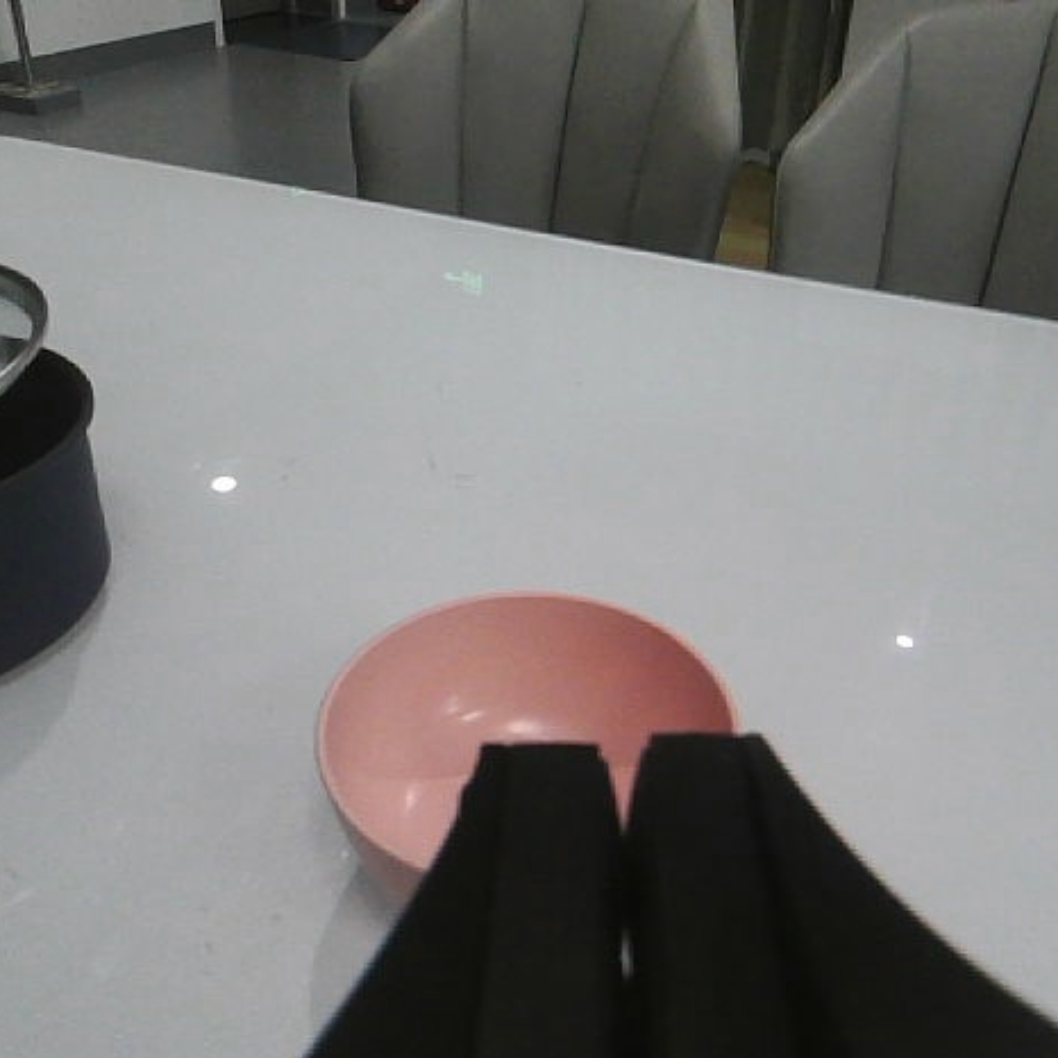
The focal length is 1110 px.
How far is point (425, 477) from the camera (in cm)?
59.3
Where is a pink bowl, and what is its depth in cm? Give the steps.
Location: (505, 668)
Edge pixels: (323, 772), (693, 654)
Size in the image = sqrt((693 - 323)**2 + (772 - 654)**2) = 388 px
True size ~ 13.4 cm
Distance from the camera = focal length * true size / size in the image = 1110 * 13.4 / 388 = 38.3 cm
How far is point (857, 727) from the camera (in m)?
0.453
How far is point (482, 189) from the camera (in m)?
1.400
